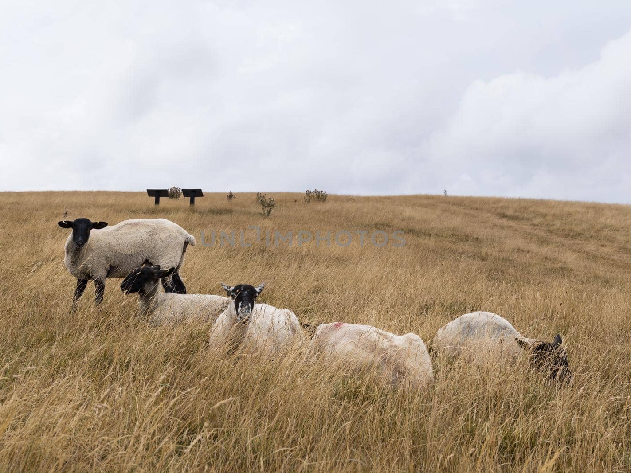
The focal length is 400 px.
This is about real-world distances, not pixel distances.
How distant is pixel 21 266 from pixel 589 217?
28161 mm

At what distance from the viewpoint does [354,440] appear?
2834 millimetres

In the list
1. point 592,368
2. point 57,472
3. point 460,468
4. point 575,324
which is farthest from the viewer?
point 575,324

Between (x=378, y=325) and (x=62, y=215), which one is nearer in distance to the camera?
(x=378, y=325)

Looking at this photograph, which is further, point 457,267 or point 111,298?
point 457,267

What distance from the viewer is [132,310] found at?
17.5 feet

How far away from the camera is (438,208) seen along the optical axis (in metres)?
28.2

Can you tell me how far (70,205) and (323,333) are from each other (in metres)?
18.1

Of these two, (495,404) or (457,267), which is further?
(457,267)

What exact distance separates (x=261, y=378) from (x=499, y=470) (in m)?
1.81

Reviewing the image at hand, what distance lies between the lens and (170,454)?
2.45 meters

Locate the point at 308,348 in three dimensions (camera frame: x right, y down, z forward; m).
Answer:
(-0.07, 1.13, 3.98)

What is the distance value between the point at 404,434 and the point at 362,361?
94 centimetres

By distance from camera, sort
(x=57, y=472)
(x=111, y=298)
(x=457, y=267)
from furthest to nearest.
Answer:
(x=457, y=267), (x=111, y=298), (x=57, y=472)

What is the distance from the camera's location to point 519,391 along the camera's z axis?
145 inches

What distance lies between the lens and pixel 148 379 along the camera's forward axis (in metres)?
3.23

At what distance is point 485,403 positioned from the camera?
135 inches

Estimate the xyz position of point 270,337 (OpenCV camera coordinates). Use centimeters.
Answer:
(-49, 109, 429)

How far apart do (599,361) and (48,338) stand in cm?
617

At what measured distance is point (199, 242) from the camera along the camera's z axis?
11720 millimetres

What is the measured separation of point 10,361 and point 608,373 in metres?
6.13

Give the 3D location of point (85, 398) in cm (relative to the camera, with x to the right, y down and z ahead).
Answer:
(-169, 119, 285)

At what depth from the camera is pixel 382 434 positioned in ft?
9.55
